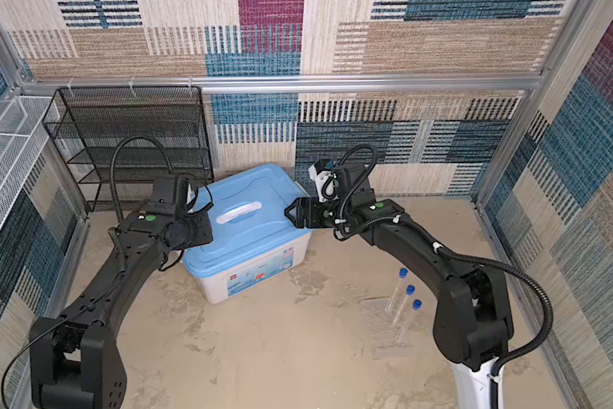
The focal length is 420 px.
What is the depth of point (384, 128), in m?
1.11
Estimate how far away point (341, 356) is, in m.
0.95
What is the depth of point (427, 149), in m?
1.17
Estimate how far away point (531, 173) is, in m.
1.06
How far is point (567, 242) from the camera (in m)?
0.93
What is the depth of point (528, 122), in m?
1.06
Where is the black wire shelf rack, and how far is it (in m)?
(120, 140), 0.726 m
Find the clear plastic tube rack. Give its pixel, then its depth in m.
(389, 329), 0.927 m
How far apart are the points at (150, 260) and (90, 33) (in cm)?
57.7
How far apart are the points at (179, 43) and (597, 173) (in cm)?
91.2
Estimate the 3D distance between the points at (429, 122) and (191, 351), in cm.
83.6
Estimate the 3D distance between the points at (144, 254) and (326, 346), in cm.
52.1
